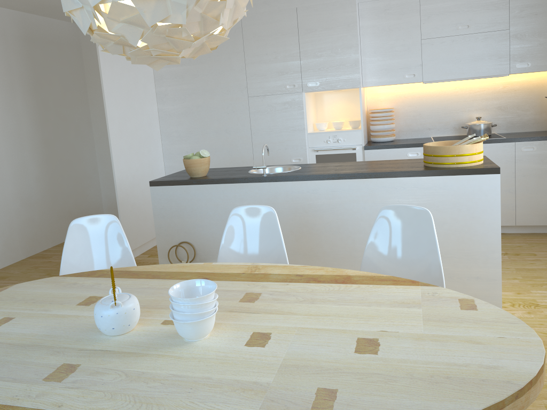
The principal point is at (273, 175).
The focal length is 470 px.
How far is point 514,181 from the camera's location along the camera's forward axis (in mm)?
4508

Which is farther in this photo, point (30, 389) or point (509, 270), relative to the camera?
point (509, 270)

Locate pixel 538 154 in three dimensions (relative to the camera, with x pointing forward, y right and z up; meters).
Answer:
(4.41, 2.47, 0.19)

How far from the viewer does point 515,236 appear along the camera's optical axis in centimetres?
455

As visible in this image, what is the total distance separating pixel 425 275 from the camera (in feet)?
7.24

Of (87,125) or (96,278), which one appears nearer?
(96,278)

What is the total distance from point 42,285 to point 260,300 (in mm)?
1038

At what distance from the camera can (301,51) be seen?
4.86 m

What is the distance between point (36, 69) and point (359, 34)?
3686mm

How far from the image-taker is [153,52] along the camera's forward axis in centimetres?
143

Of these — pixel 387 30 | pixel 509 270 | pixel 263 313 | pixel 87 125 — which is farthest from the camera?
pixel 87 125

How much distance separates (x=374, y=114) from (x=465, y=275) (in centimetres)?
243

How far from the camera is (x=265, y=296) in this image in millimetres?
1772

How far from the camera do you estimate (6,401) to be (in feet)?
4.02

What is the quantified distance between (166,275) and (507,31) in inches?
159

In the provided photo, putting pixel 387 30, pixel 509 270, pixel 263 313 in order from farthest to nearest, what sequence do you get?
1. pixel 387 30
2. pixel 509 270
3. pixel 263 313

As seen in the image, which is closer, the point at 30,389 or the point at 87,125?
the point at 30,389

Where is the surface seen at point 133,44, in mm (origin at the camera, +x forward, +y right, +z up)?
(1387, -410, 383)

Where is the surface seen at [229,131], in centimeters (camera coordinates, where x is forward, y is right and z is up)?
(521, -49, 48)

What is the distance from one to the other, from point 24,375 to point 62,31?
5.48 m

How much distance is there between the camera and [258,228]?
2.58 m

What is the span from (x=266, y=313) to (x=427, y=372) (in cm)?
59

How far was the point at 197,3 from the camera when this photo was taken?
132cm
